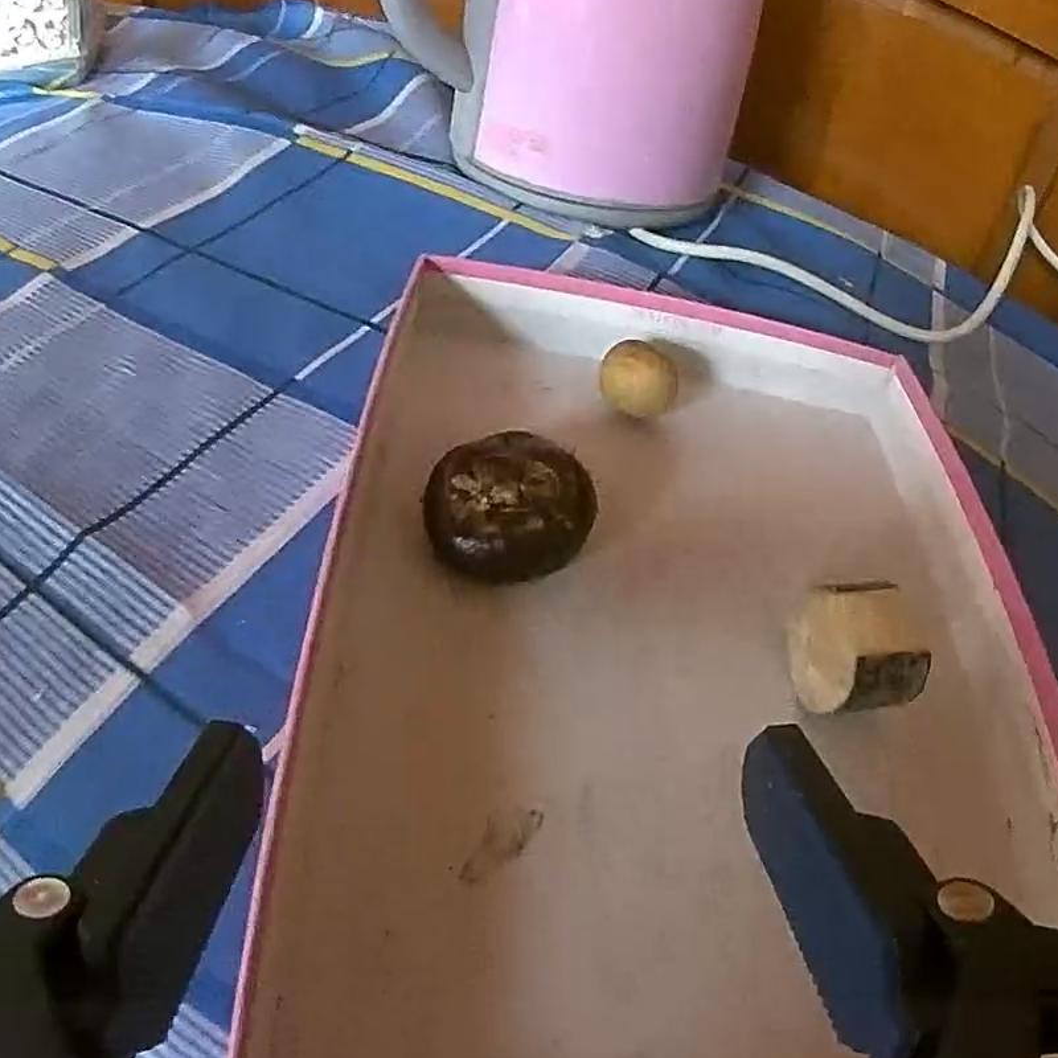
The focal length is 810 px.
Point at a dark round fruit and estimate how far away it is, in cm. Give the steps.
Pixel: (509, 503)
Edge pixels: (426, 528), (593, 486)
Size in pixels = √((593 - 426)² + (528 - 486)²) = 172 px
Physical size ≈ 4.4 cm
Distance = focal length · physical size / size in pixels = 810 · 4.4 / 172 = 20.7 cm
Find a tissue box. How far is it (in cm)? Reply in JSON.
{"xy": [25, 19], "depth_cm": 41.4}
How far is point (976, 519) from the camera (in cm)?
22.8
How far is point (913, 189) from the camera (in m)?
0.46
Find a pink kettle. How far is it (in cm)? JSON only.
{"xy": [598, 66], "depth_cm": 32.2}
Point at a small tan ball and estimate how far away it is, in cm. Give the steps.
Pixel: (642, 377)
Edge pixels: (599, 366), (677, 392)
Size in pixels = √((677 - 599)² + (392 - 366)²) = 82 px
Physical size ≈ 2.7 cm
Distance = focal length · physical size / size in pixels = 810 · 2.7 / 82 = 26.7 cm
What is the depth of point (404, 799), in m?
0.17
